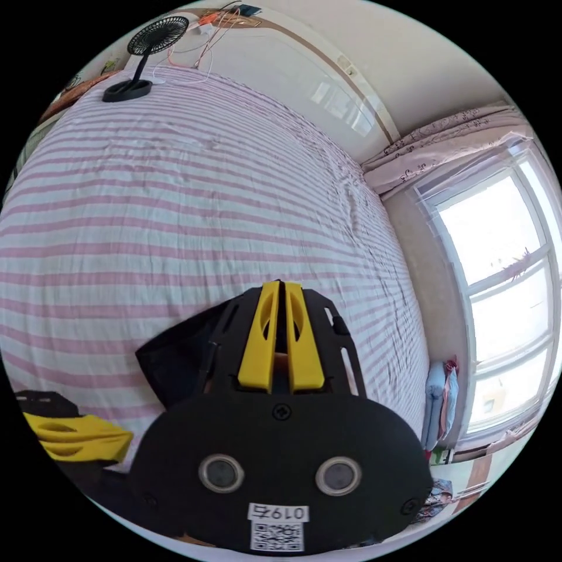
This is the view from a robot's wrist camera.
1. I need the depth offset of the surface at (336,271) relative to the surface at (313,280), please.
Approximately 5.8 centimetres.
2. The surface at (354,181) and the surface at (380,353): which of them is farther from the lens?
The surface at (354,181).
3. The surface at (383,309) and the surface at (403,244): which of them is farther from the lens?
The surface at (403,244).
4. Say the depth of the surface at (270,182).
Approximately 30.1 centimetres.
